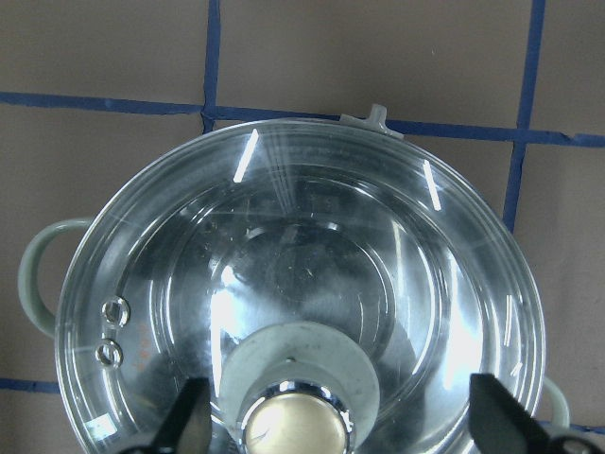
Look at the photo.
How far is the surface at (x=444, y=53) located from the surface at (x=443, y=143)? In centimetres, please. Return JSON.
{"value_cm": 6.6}
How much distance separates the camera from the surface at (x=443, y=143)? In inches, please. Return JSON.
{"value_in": 13.2}
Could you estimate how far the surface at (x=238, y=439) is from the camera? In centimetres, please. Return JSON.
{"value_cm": 16.6}
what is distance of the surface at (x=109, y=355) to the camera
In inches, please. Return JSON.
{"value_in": 8.8}
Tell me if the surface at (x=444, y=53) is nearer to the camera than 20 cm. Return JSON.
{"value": false}
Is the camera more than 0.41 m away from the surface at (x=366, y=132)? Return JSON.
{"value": false}
